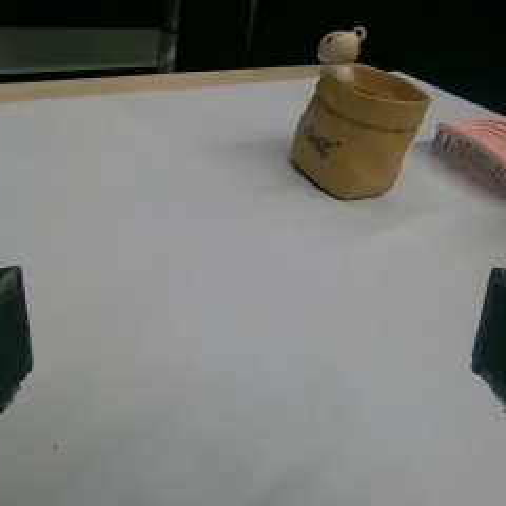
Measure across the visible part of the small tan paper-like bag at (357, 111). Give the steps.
Actual size ≈ 10.3 cm
Endpoints: (322, 191), (377, 68)
Size in the image = √((377 − 322)² + (191 − 68)²) = 135 px
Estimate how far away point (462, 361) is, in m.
0.23
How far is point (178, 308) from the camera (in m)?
0.23
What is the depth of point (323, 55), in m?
0.32
